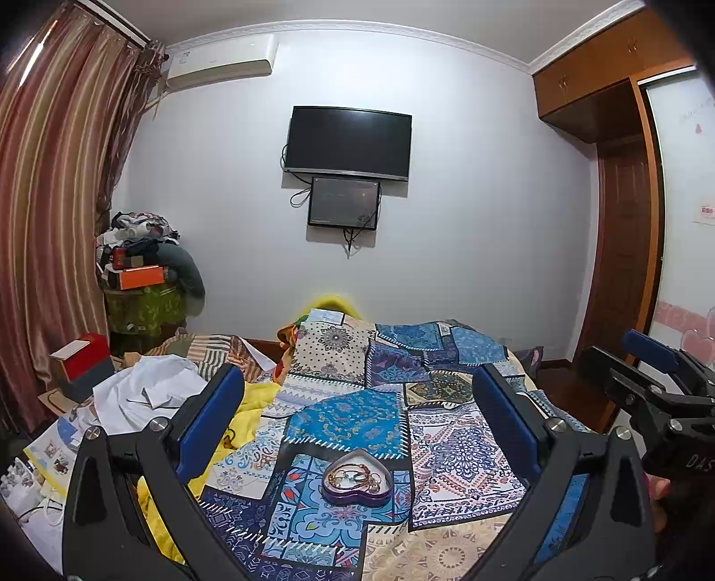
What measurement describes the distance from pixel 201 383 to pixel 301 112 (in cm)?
152.0

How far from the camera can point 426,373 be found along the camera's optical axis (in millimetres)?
726

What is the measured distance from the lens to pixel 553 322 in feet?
5.953

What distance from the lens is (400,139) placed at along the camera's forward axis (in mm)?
1452

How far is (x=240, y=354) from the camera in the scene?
1046mm

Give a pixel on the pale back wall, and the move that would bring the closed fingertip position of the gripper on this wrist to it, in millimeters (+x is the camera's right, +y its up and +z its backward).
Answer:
(469, 233), offset (717, 390, -1516)

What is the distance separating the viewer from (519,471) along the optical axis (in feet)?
0.211

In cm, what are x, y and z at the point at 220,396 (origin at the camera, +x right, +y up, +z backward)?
(-5.4, -4.2, -9.1)

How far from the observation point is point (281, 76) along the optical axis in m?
1.380

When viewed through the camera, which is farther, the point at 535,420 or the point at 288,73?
the point at 288,73

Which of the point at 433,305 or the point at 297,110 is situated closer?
the point at 297,110

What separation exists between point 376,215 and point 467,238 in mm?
611

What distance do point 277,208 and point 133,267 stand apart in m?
0.940

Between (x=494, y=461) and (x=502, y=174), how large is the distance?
1798 millimetres

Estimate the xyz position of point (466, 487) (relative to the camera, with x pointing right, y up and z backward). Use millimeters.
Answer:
(151, -279, -288)

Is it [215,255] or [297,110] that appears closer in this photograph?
[297,110]

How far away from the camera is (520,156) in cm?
155.1

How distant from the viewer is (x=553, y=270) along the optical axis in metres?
1.722
